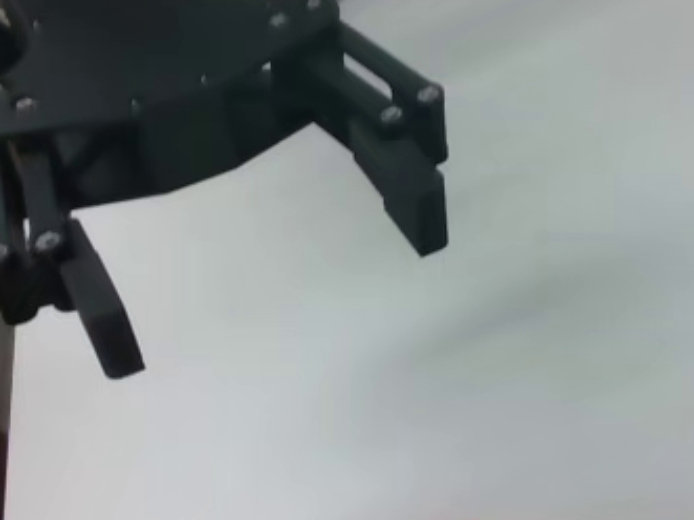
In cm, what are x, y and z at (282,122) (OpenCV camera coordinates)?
(-1.7, -3.6, 33.5)

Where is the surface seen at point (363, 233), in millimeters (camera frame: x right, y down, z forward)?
(7, -12, 566)

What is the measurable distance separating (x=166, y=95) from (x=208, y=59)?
0.016 meters

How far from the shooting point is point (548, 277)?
0.493 metres

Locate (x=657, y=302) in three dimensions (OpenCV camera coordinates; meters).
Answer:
(0.113, 0.016, 0.457)

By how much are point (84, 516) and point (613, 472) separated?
211 millimetres

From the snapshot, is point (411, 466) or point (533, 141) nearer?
point (411, 466)

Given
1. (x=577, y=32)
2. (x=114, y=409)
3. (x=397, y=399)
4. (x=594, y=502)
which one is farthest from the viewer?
(x=577, y=32)

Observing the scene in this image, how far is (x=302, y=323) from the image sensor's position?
1.752ft

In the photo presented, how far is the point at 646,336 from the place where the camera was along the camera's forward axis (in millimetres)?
446

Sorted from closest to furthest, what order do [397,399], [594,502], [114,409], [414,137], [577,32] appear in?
[414,137], [594,502], [397,399], [114,409], [577,32]

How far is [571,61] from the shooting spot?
604 mm

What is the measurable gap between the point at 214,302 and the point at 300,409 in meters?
0.097

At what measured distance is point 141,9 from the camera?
33.5 centimetres

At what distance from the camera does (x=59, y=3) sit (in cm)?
34.0

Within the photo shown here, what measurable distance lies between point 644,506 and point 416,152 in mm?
148

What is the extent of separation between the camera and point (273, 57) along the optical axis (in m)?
0.321

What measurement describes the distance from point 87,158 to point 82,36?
36mm

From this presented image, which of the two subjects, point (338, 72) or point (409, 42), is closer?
point (338, 72)

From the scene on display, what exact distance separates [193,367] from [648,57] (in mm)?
249

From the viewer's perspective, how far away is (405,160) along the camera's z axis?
31.5 centimetres

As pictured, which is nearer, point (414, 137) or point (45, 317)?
point (414, 137)

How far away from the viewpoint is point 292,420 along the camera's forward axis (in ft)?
1.614
